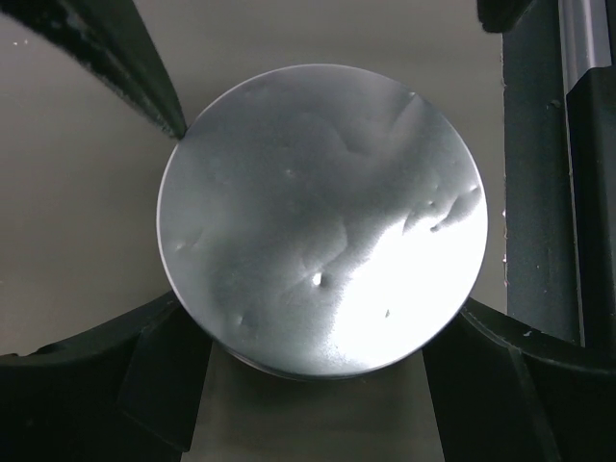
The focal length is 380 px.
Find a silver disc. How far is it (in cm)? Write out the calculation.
Pixel: (323, 211)
Edge pixels: (208, 107), (435, 334)
Size in the image = √((435 - 208)² + (334 - 107)²) = 321 px
True size ≈ 8.0 cm
Depth = focal length × true size / size in the image = 380 × 8.0 / 321 = 9.5 cm
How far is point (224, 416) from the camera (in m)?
0.140
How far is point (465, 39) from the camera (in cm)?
18.4
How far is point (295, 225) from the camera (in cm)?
9.1
